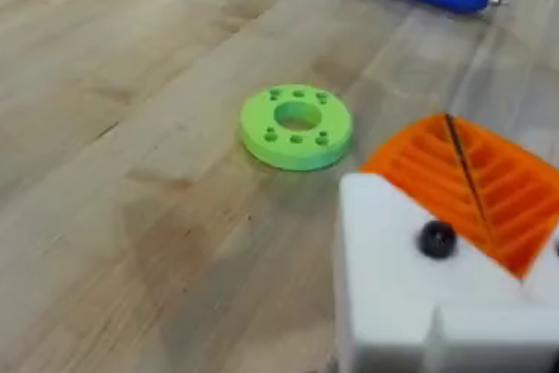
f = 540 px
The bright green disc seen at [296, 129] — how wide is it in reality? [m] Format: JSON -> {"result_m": 0.085}
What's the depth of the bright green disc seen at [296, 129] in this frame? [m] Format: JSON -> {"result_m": 0.433}
